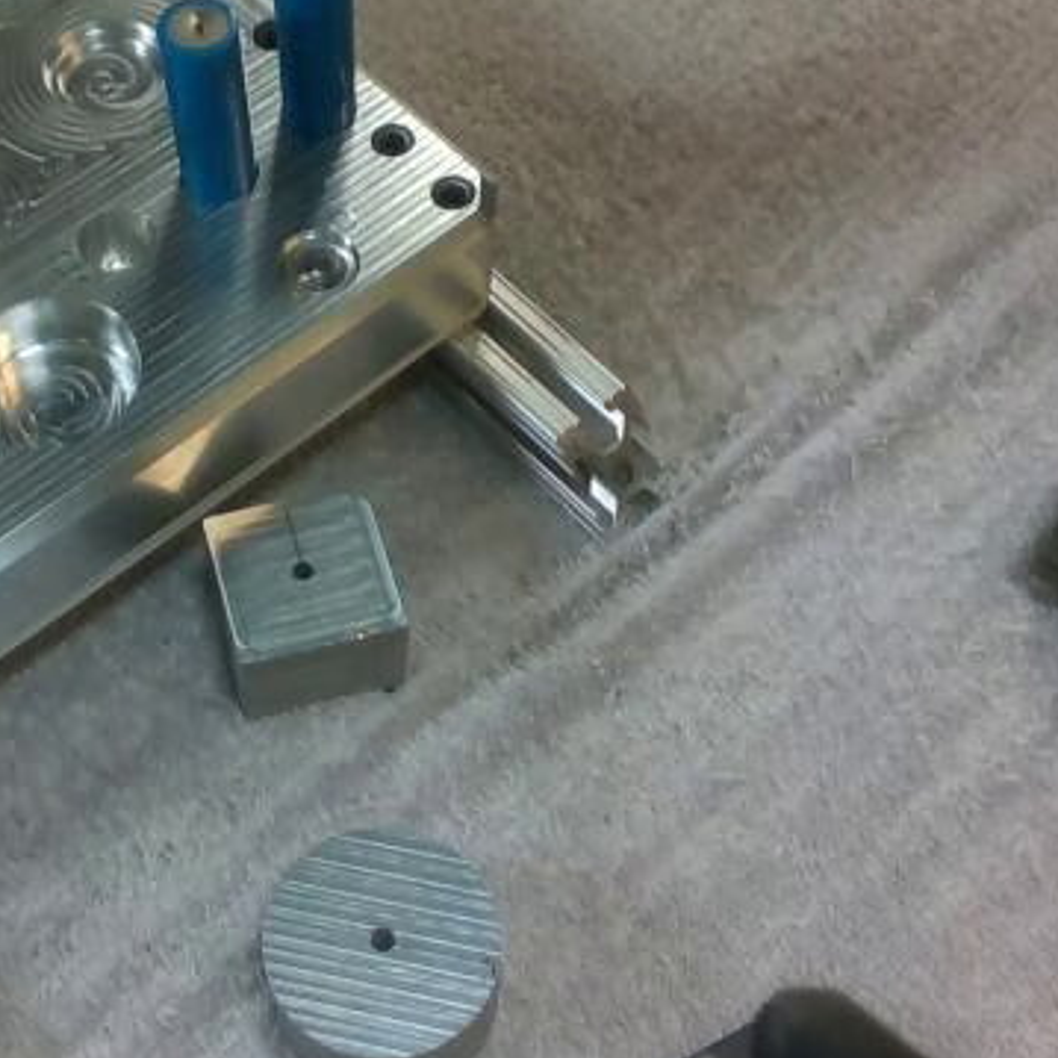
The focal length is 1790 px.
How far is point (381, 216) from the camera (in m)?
0.421
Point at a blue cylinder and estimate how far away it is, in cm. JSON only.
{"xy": [198, 36], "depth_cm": 38.8}
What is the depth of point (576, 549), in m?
0.440
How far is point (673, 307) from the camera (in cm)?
47.5
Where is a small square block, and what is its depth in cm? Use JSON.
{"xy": [316, 623], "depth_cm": 40.2}
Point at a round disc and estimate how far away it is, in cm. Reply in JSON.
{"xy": [381, 935], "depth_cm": 36.7}
